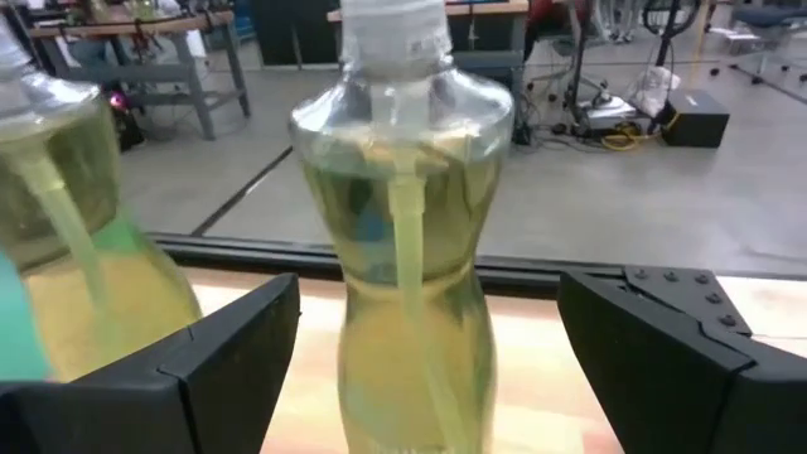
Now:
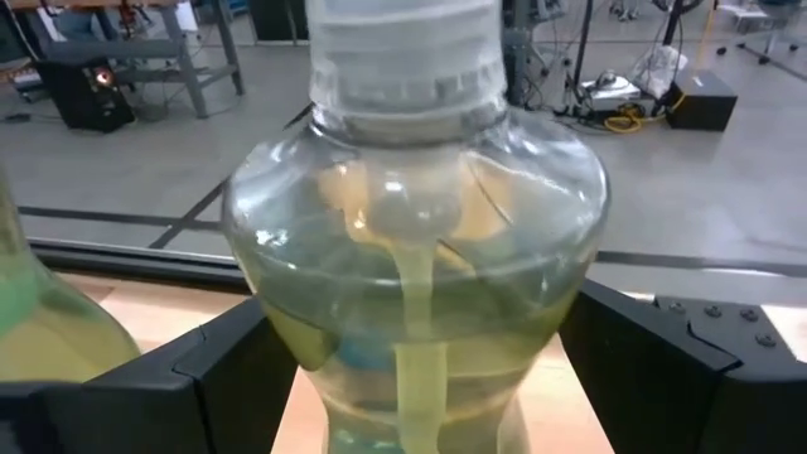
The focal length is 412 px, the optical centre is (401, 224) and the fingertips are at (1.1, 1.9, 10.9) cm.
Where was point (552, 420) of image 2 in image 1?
[532, 368]
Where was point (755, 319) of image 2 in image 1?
[706, 282]
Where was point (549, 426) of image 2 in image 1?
[527, 374]
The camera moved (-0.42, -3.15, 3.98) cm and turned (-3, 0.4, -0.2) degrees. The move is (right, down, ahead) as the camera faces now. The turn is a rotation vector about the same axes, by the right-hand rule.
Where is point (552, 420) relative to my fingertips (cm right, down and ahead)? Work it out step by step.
Same point in image 1: (532, 368)
Lens distortion: small
Corrected for the turn = (532, 368) rotated by (3, -0.4, 0.2) degrees = (526, 344)
Disparity in y = 344 - 420 = -76 px
Pixels from centre = 344 - 224 = 120 px
Depth = (focal length × move down - pixels from centre × move ahead) / disparity = (412 × (-3.15) - 120 × 3.98) / (-76) = (-1297.8 - 477.6) / (-76) = -1775.4 / (-76) = 23.4 cm
Right of the camera ≈ 8.7 cm
Down from the camera ≈ 11.3 cm
Offset = (right, down, depth) - fingertips = (8.7, 11.3, 23.4) - (1.1, 1.9, 10.9) = (7.6, 9.4, 12.5) cm
Is that point where the fingertips would close? no
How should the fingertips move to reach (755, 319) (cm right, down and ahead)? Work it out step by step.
Same point in image 1: (706, 282)
Lens distortion: small
Corrected for the turn = (706, 282) rotated by (3, -0.4, 0.2) degrees = (700, 261)
Disparity in y = 261 - 319 = -58 px
Pixels from centre = 261 - 224 = 37 px
Depth = (focal length × move down - pixels from centre × move ahead) / disparity = (412 × (-3.15) - 37 × 3.98) / (-58) = (-1297.8 - 147.26) / (-58) = -1445.06 / (-58) = 24.9 cm
Right of the camera ≈ 21.8 cm
Down from the camera ≈ 5.9 cm
Offset = (right, down, depth) - fingertips = (21.8, 5.9, 24.9) - (1.1, 1.9, 10.9) = (20.7, 4.0, 14.0) cm
Is that point where the fingertips would close? no
